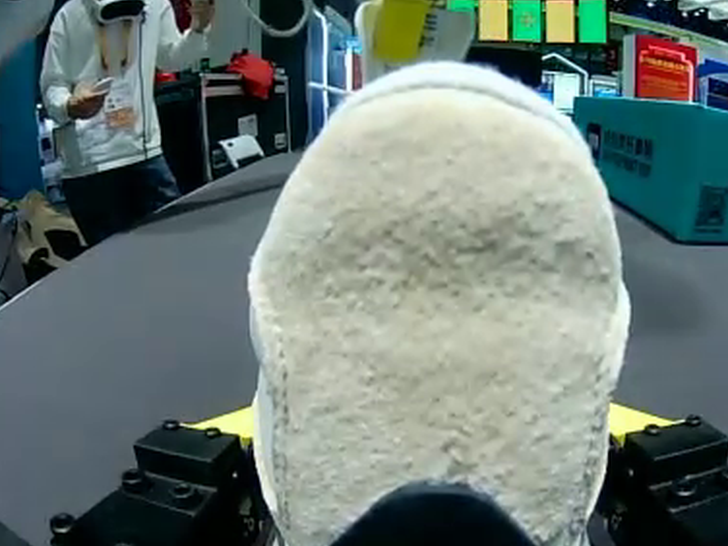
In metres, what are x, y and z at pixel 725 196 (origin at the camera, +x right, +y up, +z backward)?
(0.350, 0.073, -0.282)

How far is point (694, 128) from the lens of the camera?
0.271 meters

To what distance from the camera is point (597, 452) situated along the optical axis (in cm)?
5.4

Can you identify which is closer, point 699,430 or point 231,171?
point 699,430

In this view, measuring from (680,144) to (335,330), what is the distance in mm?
412

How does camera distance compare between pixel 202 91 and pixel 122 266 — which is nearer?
pixel 122 266

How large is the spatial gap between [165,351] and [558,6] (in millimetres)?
6349

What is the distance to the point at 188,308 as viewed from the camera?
0.842 feet

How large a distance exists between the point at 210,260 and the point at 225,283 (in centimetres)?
5.6

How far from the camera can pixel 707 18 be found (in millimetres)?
4130

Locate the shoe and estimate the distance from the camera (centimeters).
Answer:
[434,275], 5.8 centimeters

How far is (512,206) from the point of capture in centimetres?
5.6

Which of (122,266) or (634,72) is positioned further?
(634,72)

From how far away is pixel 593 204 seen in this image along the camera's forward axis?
0.183 feet

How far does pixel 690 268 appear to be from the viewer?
26.1 centimetres

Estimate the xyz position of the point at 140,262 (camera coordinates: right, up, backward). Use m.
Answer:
(-0.211, 0.008, -0.345)

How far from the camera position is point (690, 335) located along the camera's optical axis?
18.0 centimetres
